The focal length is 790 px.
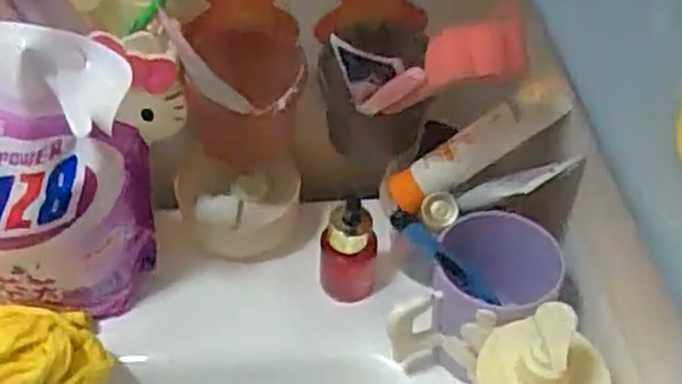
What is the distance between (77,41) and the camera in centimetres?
48.7

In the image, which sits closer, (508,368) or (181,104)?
(508,368)

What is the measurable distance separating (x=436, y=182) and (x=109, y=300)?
0.927 feet

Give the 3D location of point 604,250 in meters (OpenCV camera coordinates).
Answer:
(0.196, 0.043, 0.610)

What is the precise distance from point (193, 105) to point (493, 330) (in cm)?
28.0

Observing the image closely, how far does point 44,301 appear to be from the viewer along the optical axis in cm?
60.1

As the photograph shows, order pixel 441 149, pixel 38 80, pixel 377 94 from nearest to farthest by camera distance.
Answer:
1. pixel 38 80
2. pixel 377 94
3. pixel 441 149

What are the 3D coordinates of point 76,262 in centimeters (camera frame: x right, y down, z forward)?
(-20.0, 5.4, 58.5)

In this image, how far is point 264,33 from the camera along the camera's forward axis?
2.084 ft

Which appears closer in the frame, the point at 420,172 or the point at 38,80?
the point at 38,80

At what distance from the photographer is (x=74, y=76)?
49.8cm

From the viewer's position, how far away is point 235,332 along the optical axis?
65.0 cm

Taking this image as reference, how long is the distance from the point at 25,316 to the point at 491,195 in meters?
0.36

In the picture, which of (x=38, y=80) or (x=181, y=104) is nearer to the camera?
(x=38, y=80)

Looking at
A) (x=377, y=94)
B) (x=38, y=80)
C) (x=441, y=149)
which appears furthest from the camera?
(x=441, y=149)

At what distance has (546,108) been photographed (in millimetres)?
599

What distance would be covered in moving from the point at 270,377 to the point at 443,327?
5.89 inches

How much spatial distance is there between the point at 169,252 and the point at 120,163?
0.14m

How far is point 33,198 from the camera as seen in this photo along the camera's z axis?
0.53 meters

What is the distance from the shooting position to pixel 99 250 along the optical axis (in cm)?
58.3

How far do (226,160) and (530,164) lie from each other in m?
0.25

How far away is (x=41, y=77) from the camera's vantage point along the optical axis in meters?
0.50

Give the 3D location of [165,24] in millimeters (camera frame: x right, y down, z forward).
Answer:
(-125, -120, 553)
